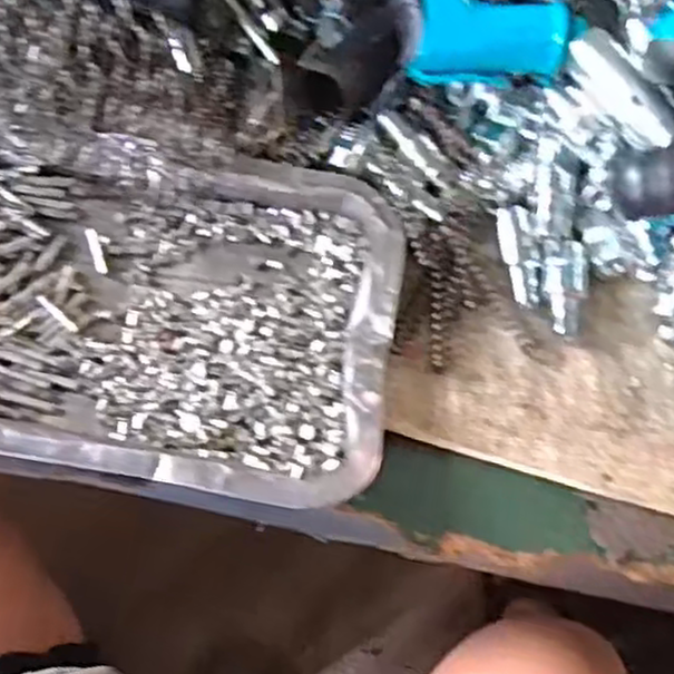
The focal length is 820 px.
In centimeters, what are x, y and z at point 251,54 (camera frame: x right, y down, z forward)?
(-5.3, -16.8, 49.2)

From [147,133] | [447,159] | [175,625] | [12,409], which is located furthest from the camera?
[175,625]

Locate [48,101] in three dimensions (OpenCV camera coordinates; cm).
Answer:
(-14.8, -12.0, 40.7)

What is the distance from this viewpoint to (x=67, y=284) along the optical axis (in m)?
0.411

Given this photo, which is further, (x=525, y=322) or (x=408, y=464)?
(x=525, y=322)

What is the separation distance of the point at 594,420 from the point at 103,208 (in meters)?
0.275

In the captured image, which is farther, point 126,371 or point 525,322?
point 525,322

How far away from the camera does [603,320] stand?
454 millimetres

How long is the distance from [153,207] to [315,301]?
0.105m

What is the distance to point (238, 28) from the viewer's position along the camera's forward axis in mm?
495

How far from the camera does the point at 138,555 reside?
34.93 inches

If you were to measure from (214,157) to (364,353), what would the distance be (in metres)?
0.132

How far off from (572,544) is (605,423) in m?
0.066

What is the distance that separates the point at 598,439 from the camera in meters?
0.422

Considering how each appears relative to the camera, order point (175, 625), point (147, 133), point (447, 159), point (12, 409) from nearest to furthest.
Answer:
1. point (12, 409)
2. point (147, 133)
3. point (447, 159)
4. point (175, 625)

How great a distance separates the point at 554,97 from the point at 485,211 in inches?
2.54

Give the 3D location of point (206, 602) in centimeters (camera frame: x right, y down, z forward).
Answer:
(-15.0, 30.1, 90.4)

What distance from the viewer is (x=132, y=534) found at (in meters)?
0.887

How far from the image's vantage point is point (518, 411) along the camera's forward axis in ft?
1.384

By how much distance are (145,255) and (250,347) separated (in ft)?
0.265

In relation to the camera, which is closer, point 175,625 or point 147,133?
point 147,133

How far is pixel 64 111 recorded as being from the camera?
16.10 inches

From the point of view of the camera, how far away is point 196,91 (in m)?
0.453
